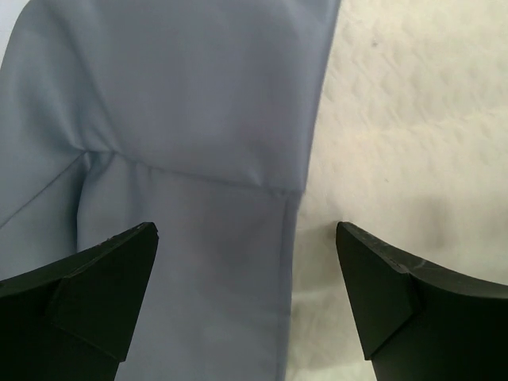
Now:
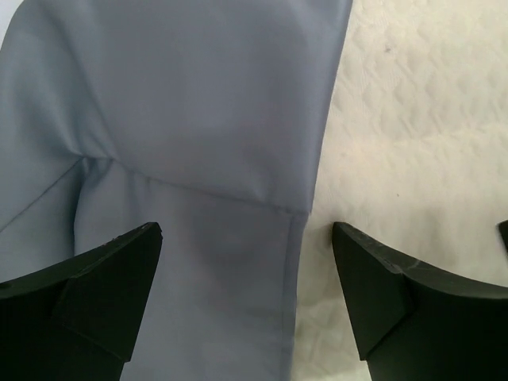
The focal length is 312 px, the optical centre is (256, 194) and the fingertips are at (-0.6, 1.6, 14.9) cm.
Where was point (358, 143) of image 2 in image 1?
[348, 131]
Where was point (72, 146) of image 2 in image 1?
[75, 141]
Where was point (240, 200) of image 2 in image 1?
[236, 186]
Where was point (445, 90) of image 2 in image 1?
[429, 82]
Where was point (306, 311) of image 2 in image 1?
[304, 295]
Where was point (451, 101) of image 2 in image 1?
[434, 92]
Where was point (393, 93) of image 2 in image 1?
[380, 84]
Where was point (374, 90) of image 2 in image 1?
[362, 81]
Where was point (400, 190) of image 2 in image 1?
[389, 176]
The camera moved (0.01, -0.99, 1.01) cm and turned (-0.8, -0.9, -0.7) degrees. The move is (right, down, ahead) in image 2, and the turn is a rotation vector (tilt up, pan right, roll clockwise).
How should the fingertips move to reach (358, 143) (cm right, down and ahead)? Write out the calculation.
Same point in image 1: (348, 131)
Lens distortion: small
Without the rotation = (348, 131) rotated by (0.8, 0.9, 0.7) degrees = (354, 127)
Parallax in y = 127 − 143 = -16 px
Pixels from centre = 127 − 194 = -67 px
Depth = (focal length × move down − pixels from centre × move ahead) ÷ parallax = (312 × (-0.99) − (-67) × 1.01) ÷ (-16) = (-308.88 − (-67.67)) ÷ (-16) = -241.21 ÷ (-16) = 15.1 cm
Right of the camera = (x − centre x) × depth ÷ focal length = (358 − 256) × 15.1 ÷ 312 = 4.9 cm
Down from the camera = (y − centre y) × depth ÷ focal length = (143 − 194) × 15.1 ÷ 312 = -2.5 cm
From the fingertips = (right, down, depth) − fingertips = (4.9, -2.5, 15.1) − (-0.6, 1.6, 14.9) = (5.5, -4.1, 0.2) cm
Between the fingers? no
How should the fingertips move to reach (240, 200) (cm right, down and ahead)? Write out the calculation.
Same point in image 1: (236, 186)
Lens distortion: small
Without the rotation = (236, 186) rotated by (0.8, 0.9, 0.7) degrees = (241, 181)
Parallax in y = 181 − 200 = -19 px
Pixels from centre = 181 − 194 = -13 px
Depth = (focal length × move down − pixels from centre × move ahead) ÷ parallax = (312 × (-0.99) − (-13) × 1.01) ÷ (-19) = (-308.88 − (-13.13)) ÷ (-19) = -295.75 ÷ (-19) = 15.6 cm
Right of the camera = (x − centre x) × depth ÷ focal length = (240 − 256) × 15.6 ÷ 312 = -0.8 cm
Down from the camera = (y − centre y) × depth ÷ focal length = (200 − 194) × 15.6 ÷ 312 = 0.3 cm
From the fingertips = (right, down, depth) − fingertips = (-0.8, 0.3, 15.6) − (-0.6, 1.6, 14.9) = (-0.2, -1.3, 0.7) cm
Between the fingers? maybe
